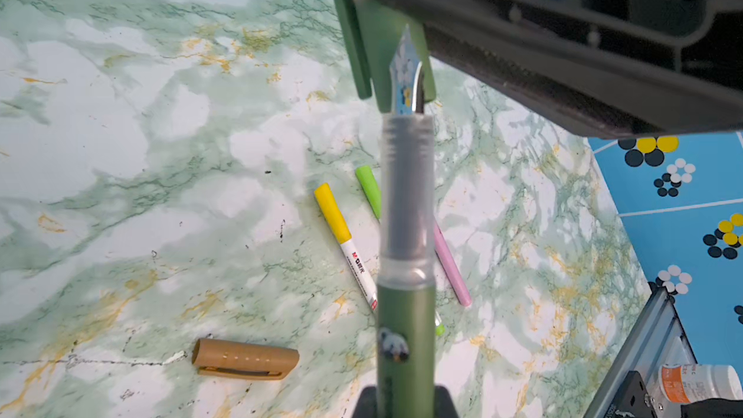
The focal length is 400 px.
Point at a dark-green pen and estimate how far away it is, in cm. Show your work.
Position in the image: (406, 329)
Endpoints: (377, 327), (435, 327)
Span in the image = 435 - 377 = 58 px
Actual span ≈ 1.1 cm
Depth = focal length · actual span / span in the image = 400 · 1.1 / 58 = 7.6 cm
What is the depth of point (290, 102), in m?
0.301
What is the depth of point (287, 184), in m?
0.279
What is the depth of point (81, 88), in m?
0.217
